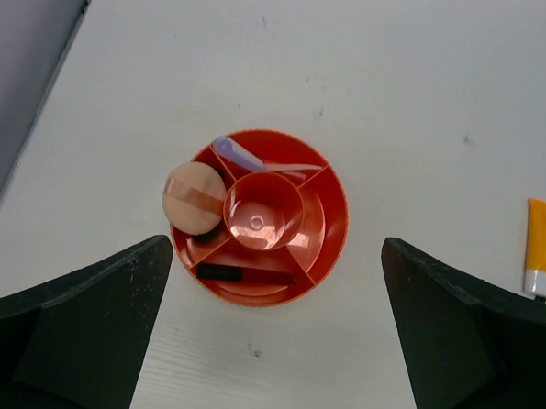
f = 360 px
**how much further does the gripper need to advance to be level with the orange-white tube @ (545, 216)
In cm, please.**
Around 18.1 centimetres

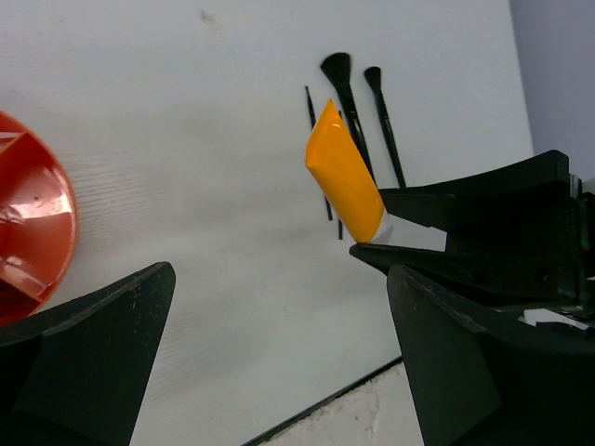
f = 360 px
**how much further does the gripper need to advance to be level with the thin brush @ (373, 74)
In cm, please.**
Around 37.6 centimetres

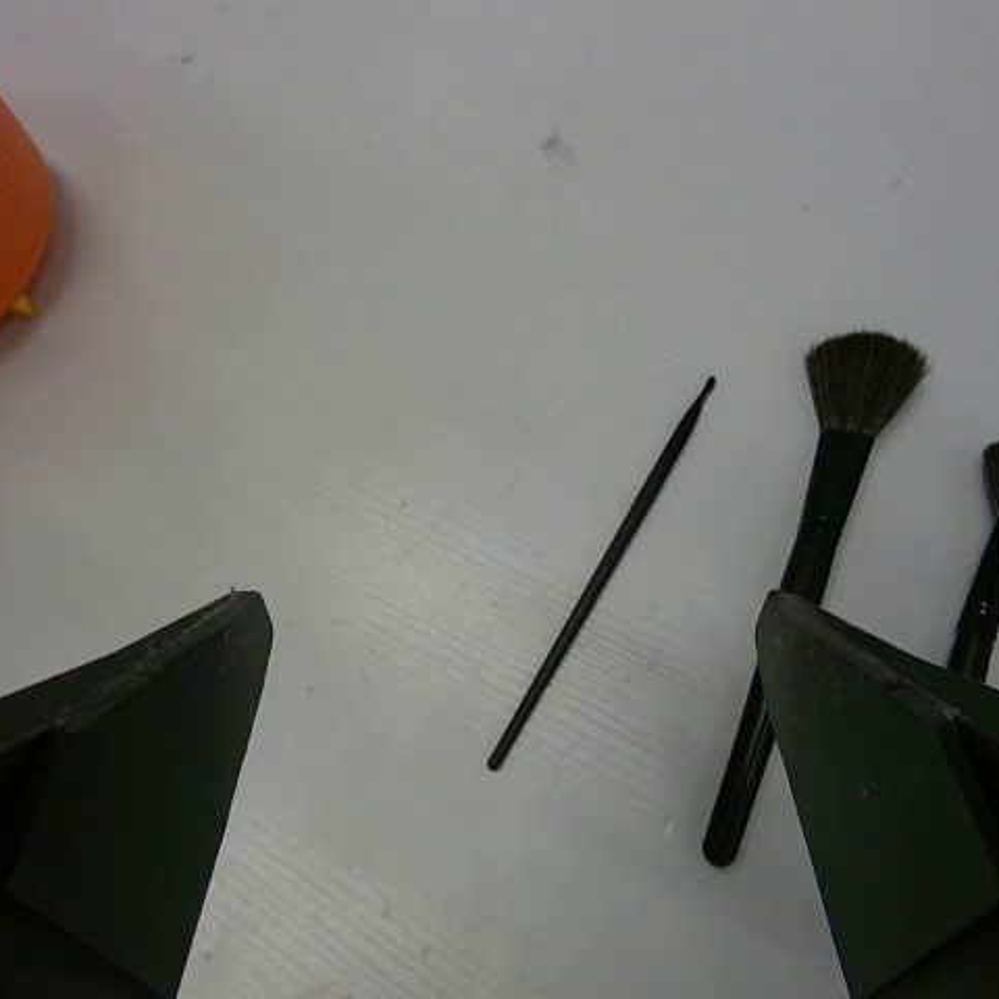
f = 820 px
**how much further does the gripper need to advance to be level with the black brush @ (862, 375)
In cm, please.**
Around 14.1 centimetres

